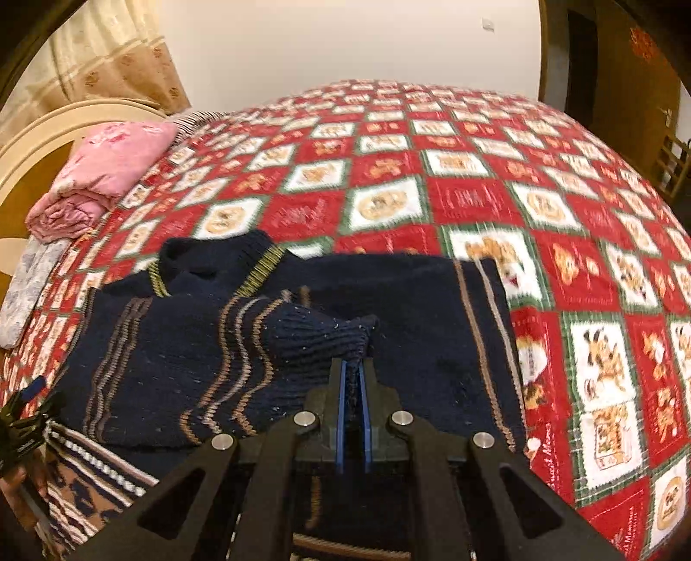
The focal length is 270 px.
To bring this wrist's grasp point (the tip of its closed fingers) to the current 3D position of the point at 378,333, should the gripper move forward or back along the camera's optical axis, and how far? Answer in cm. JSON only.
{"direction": "forward", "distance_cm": 2.8}

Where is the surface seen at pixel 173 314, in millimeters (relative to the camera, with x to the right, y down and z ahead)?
(-148, 15, 188)

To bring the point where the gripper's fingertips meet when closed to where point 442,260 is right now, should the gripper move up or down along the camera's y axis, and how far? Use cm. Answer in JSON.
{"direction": "up", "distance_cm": 6.2}

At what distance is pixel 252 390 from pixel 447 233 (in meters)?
0.199

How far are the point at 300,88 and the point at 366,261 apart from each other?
1760 mm

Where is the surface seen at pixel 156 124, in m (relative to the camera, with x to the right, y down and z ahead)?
(-0.753, -0.676, 0.662)

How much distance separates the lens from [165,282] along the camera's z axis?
0.748 feet

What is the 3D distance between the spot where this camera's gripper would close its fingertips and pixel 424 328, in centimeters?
5.3

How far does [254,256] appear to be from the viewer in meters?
0.211

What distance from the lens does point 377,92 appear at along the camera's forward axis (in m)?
0.685

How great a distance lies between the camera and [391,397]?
0.290 ft

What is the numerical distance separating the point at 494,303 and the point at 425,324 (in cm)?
5.0

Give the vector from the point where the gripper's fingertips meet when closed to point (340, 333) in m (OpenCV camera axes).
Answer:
(-0.006, -0.015, 0.023)

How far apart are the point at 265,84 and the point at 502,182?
1727 mm

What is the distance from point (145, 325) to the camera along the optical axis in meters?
0.186

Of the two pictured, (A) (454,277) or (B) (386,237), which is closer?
(A) (454,277)

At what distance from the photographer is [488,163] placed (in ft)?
0.965

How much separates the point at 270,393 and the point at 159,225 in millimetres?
347

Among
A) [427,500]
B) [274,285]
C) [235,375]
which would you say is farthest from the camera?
[274,285]

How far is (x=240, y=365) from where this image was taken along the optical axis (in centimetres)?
15.8

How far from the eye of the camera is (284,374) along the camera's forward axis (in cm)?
15.0

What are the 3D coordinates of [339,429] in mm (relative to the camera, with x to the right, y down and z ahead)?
(-3, 39, 72)

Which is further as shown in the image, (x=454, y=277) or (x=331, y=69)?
(x=331, y=69)

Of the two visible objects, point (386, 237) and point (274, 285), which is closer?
point (274, 285)

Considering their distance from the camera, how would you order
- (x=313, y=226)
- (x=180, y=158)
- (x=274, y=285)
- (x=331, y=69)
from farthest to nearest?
(x=331, y=69)
(x=180, y=158)
(x=313, y=226)
(x=274, y=285)

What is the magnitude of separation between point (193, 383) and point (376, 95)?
0.889m

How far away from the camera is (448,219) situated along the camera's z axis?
9.06 inches
